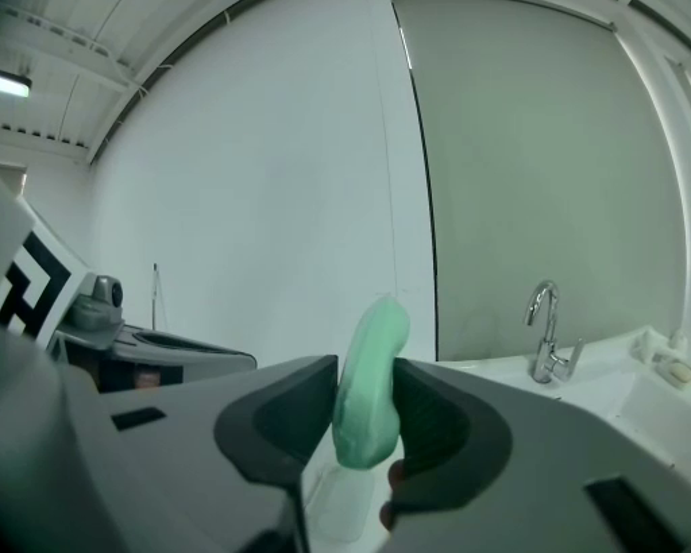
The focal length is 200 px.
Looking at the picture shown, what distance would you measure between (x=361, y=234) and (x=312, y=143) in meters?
0.309

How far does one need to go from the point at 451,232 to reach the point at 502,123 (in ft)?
1.504

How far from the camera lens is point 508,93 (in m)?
0.440

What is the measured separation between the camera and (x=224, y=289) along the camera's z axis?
685mm

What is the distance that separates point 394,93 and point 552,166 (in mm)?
601

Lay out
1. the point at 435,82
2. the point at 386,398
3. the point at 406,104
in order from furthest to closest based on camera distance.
the point at 435,82 > the point at 406,104 > the point at 386,398

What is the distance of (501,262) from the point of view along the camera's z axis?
548 mm

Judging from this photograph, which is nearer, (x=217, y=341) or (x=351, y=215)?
(x=351, y=215)

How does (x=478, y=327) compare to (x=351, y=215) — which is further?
(x=478, y=327)

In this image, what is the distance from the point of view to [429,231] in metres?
0.444

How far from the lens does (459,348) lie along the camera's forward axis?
624mm

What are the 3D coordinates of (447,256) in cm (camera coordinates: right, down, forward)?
(32.8, -6.1, 60.6)

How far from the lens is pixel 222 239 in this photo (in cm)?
66.8

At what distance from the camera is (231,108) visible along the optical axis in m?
0.622

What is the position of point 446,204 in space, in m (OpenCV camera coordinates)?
(0.324, -0.234, 0.586)

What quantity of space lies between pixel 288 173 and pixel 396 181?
31.9 centimetres

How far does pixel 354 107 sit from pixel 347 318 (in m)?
0.595

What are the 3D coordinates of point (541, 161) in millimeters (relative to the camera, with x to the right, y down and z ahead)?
(668, -393, 447)

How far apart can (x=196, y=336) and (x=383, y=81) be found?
3.796 feet

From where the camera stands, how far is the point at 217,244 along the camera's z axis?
0.678 metres

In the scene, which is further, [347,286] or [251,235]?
[251,235]

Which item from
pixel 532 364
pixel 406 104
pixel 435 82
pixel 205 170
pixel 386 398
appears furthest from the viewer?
pixel 205 170

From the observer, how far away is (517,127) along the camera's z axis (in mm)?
456
